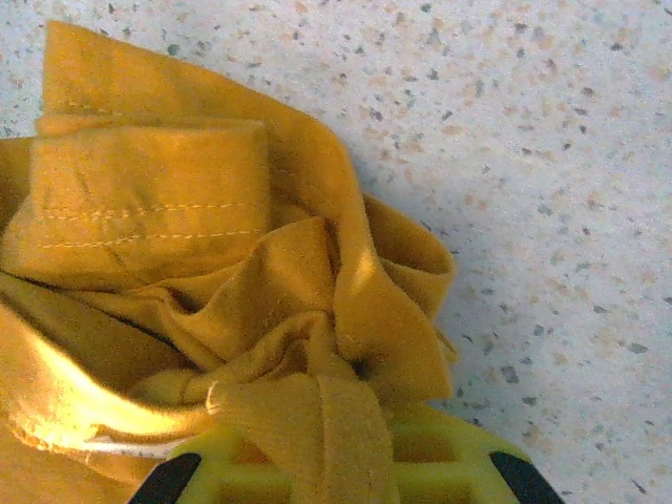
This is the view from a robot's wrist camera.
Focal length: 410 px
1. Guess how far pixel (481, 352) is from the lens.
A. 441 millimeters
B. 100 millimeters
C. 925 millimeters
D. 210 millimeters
B
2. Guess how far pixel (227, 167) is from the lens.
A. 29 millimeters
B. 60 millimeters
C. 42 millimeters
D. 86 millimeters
D
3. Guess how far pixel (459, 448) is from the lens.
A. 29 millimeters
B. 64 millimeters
B
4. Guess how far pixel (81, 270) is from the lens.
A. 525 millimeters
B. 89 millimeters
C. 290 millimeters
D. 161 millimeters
B
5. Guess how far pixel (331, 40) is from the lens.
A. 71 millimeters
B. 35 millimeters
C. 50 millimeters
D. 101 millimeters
D
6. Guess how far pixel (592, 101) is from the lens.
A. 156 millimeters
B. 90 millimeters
B
